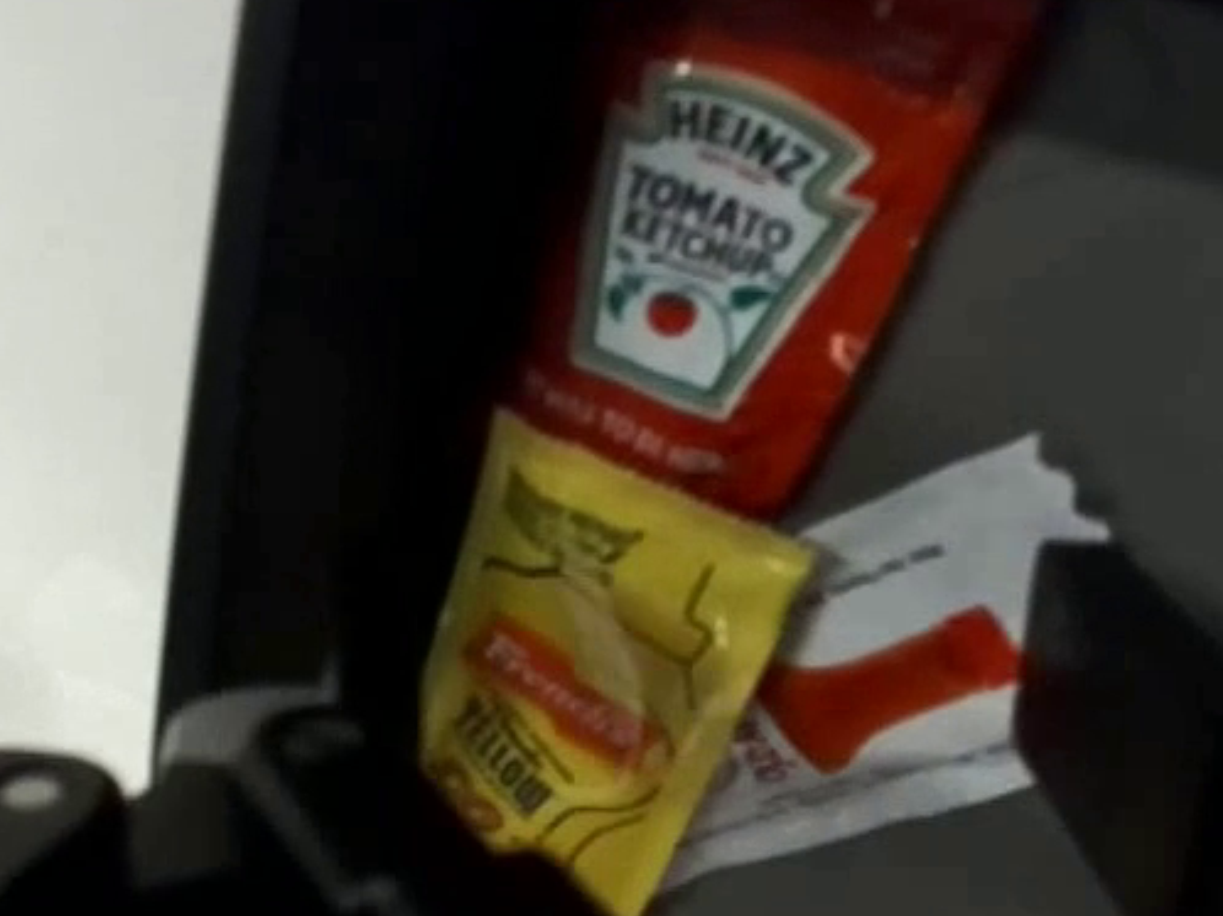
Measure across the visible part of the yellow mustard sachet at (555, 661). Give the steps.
True size: about 3.6 cm
Edges: (442, 608), (731, 744)
Size in the image = sqrt((731 - 442)^2 + (744 - 608)^2) = 319 px
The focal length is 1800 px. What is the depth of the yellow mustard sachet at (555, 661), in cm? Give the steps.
Distance = focal length * true size / size in the image = 1800 * 3.6 / 319 = 20.3 cm
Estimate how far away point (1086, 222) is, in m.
0.170
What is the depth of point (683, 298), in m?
0.180
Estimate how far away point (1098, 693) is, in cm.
15.2
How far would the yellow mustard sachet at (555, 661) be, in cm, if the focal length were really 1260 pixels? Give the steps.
Distance = focal length * true size / size in the image = 1260 * 3.6 / 319 = 14.2 cm
